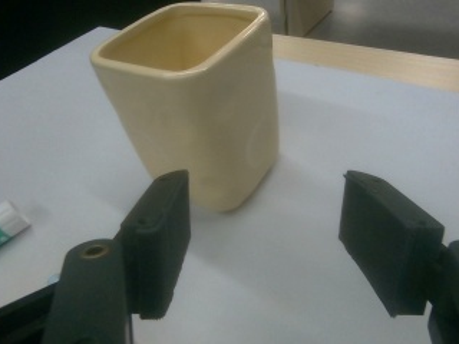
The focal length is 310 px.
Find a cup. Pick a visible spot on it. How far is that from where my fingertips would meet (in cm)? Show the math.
Where the fingertips would meet: pixel (261, 196), depth ≈ 11.2 cm
Cup: pixel (161, 83), depth ≈ 14.5 cm
Forward = object depth − fingertip depth = 14.5 − 11.2 = 3.3 cm
Right of the fingertips ≈ -4.4 cm
Down from the fingertips ≈ -5.0 cm
Distance = √(forward² + right² + down²) = √(3.3² + (-4.4)² + (-5.0)²) = 7.4 cm
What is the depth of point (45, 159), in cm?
29.6
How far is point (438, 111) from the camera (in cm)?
26.3
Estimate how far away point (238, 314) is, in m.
0.174
